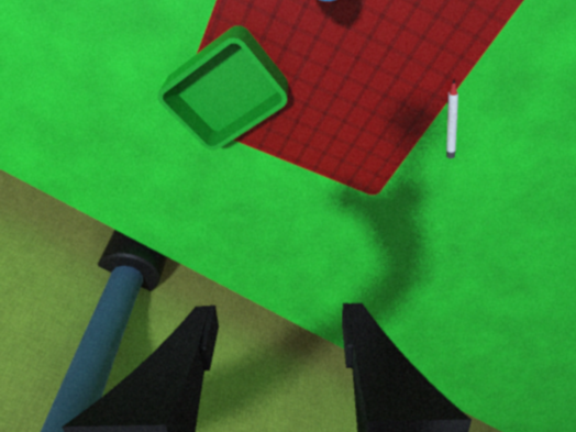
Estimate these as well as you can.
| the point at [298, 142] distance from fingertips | 40.9 cm |
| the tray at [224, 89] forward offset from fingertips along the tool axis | 37.7 cm |
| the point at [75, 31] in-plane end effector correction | left by 22.9 cm and up by 0.4 cm |
